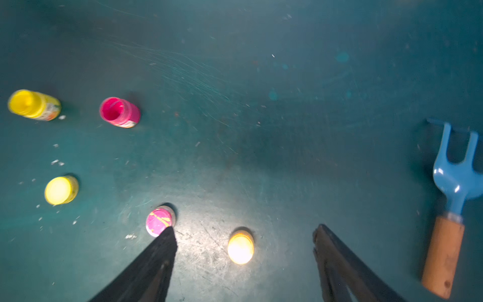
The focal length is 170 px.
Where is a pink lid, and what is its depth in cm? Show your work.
Location: (159, 221)
Edges: (146, 229), (170, 213)
Apparent size = √((170 - 146)² + (229 - 213)²) = 29 px
Actual size ≈ 3.5 cm
Depth = focal length · actual size / apparent size = 170 · 3.5 / 29 = 20.5 cm
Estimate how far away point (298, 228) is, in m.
0.23
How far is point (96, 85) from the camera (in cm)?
25.6
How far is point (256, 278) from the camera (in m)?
0.22
